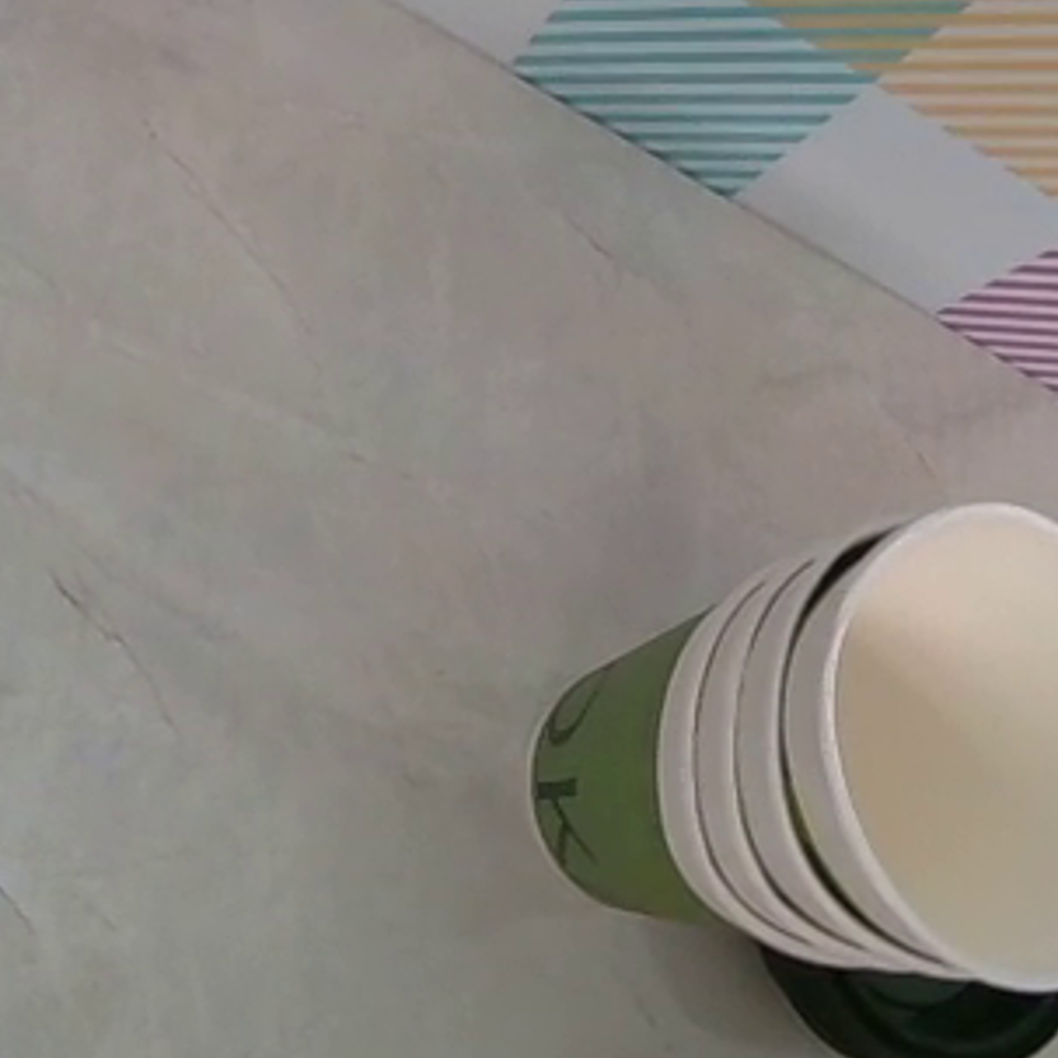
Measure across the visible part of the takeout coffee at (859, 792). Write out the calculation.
Real size ≈ 8.5 cm
Edges: (838, 960), (893, 523)
Size in the image = √((893 − 838)² + (960 − 523)²) = 440 px
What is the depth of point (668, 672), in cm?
30.1
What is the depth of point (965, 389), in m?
0.490
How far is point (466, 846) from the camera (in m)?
0.361
